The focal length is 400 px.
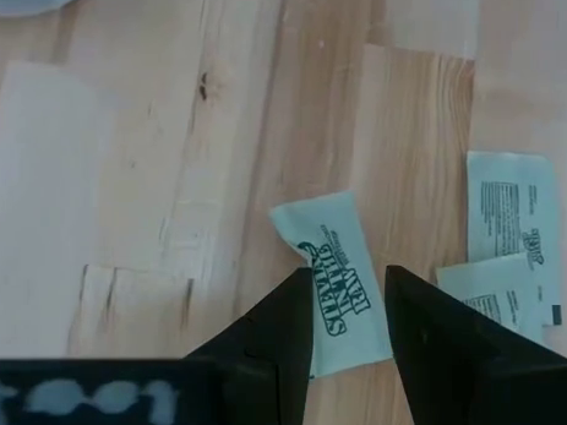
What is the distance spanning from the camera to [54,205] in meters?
0.14

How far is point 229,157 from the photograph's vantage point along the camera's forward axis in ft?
0.47

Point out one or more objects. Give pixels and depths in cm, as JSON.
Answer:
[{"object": "curled sachet", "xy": [333, 285], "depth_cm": 13.2}]

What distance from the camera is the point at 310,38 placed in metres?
0.15

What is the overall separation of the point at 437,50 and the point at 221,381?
148 millimetres

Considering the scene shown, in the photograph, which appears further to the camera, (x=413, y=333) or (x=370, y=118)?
(x=370, y=118)

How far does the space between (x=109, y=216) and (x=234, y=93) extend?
0.200 ft

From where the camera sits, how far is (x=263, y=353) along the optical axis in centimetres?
6.1

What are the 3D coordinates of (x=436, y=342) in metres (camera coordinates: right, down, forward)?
(0.028, 0.024, 0.070)

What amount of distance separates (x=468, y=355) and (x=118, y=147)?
12.9cm

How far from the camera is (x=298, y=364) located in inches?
2.97

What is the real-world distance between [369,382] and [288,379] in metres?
0.08

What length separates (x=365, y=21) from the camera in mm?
148

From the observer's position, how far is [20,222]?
0.464 ft

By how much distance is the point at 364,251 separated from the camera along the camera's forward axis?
13.5 centimetres

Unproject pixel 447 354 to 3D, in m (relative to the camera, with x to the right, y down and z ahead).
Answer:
(0.028, 0.024, 0.066)
